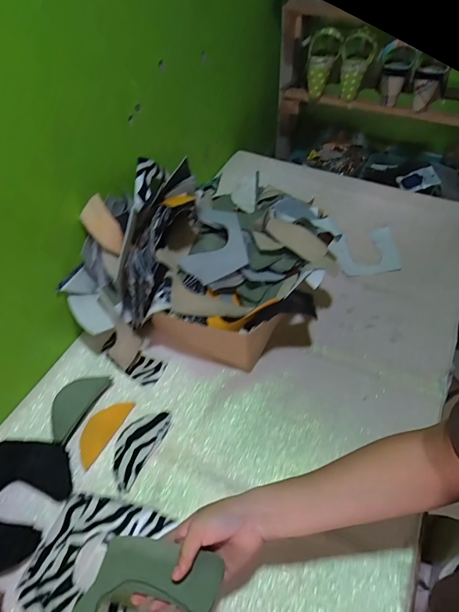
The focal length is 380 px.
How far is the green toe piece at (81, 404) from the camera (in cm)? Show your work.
Opposite edges: (105, 376), (55, 442)
Physical size ~ 12.9 cm
Apparent size = sqrt((105 - 55)**2 + (442 - 376)**2) = 83 px
Distance = focal length * physical size / apparent size = 380 * 12.9 / 83 = 59.1 cm
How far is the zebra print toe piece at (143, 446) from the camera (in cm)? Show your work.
Opposite edges: (168, 412), (117, 489)
Physical size ~ 13.6 cm
Apparent size = sqrt((168 - 117)**2 + (489 - 412)**2) = 92 px
Distance = focal length * physical size / apparent size = 380 * 13.6 / 92 = 56.2 cm
